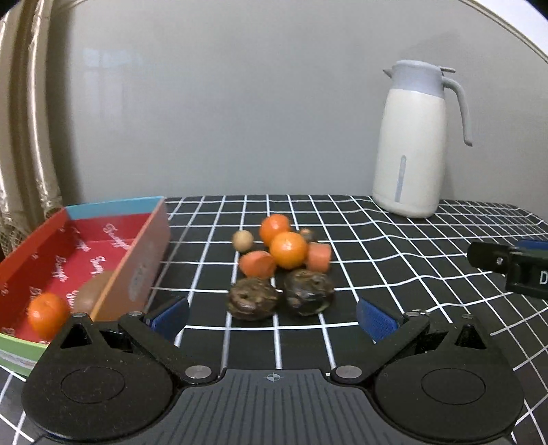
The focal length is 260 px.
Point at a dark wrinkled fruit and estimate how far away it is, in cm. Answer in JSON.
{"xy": [253, 300], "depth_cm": 19.2}
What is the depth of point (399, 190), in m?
0.368
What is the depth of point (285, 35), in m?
0.359
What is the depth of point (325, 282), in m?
0.200
